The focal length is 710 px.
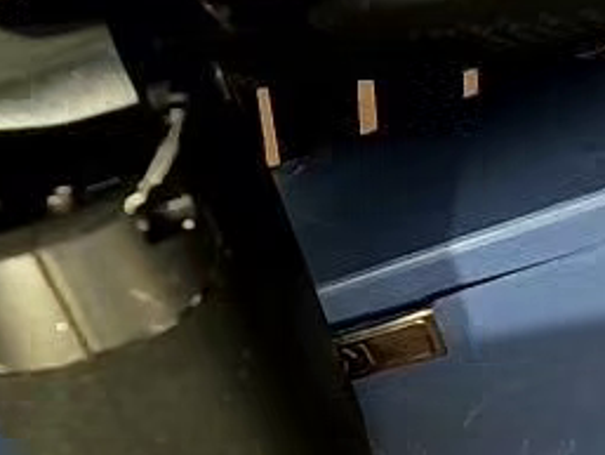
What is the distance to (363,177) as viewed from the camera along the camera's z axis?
93 millimetres

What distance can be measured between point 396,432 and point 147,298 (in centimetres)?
4.8

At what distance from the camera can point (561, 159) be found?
76mm

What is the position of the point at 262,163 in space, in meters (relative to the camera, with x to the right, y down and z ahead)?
(-0.004, -0.006, 0.070)

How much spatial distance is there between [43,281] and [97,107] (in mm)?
15

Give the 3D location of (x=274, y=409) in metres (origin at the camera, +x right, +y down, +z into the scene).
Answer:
(-0.003, 0.016, 0.062)

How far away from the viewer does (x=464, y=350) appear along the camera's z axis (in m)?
0.080

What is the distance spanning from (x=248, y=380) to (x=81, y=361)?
14mm

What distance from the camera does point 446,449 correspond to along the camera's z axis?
0.092 m

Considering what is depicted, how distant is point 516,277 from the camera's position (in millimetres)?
74

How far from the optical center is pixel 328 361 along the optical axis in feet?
0.230

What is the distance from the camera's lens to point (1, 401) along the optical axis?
0.197 ft

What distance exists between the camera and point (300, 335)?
0.218ft

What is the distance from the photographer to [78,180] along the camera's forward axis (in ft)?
0.201

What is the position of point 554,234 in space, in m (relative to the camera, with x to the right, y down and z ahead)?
(0.025, 0.001, 0.071)
